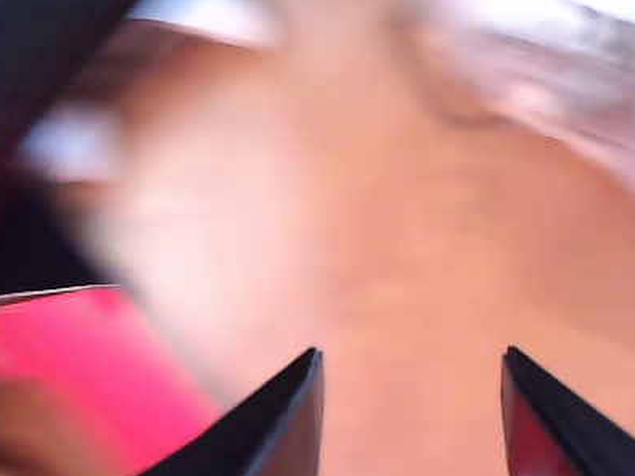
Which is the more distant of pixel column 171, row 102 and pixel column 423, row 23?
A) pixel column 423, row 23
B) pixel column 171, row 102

B)

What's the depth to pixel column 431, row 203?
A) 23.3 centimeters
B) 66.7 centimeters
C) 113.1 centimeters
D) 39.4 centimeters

D)

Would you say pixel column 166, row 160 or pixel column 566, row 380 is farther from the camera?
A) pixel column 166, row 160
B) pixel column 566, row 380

A)

